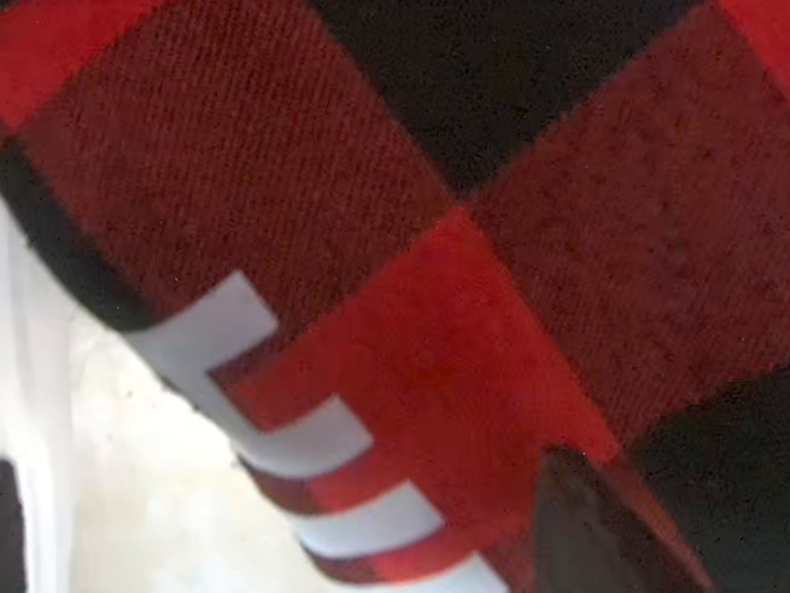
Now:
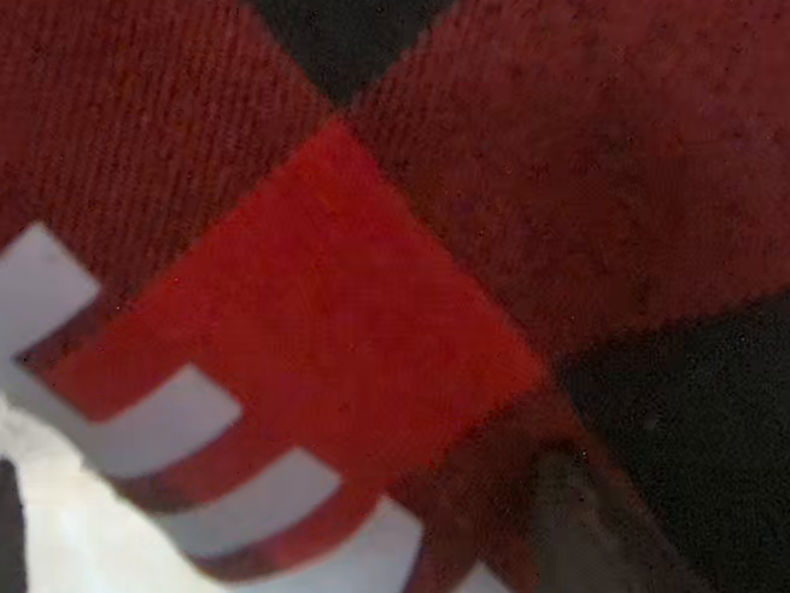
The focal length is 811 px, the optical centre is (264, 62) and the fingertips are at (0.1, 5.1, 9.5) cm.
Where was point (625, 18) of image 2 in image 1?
[678, 143]
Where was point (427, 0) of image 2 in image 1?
[530, 123]
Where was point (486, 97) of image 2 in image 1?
[573, 196]
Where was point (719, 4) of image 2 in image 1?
[748, 135]
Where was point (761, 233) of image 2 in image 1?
[781, 306]
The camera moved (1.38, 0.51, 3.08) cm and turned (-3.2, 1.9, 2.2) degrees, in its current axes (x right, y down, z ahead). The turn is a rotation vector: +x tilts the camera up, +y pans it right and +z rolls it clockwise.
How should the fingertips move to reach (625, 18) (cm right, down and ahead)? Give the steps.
In image 1: (678, 143)
Lens distortion: small, but non-square pixels can throw off triangulation
Depth by eye ≈ 8.2 cm
Right of the camera = (x - centre x) × depth / focal length = (625 - 264) × 8.2 / 811 = 3.7 cm
Down from the camera = (y - centre y) × depth / focal length = (18 - 62) × 8.2 / 811 = -0.4 cm
From the fingertips = (right, down, depth) - fingertips = (3.7, -0.4, 8.2) - (0.1, 5.1, 9.5) = (3.6, -5.5, -1.3) cm
Between the fingers? no
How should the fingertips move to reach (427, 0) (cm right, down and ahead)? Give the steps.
In image 1: (530, 123)
Lens distortion: small, but non-square pixels can throw off triangulation
Depth by eye ≈ 8.1 cm
Right of the camera = (x - centre x) × depth / focal length = (427 - 264) × 8.1 / 811 = 1.6 cm
Down from the camera = (y - centre y) × depth / focal length = (0 - 62) × 8.1 / 811 = -0.6 cm
From the fingertips = (right, down, depth) - fingertips = (1.6, -0.6, 8.1) - (0.1, 5.1, 9.5) = (1.5, -5.7, -1.4) cm
Between the fingers? no
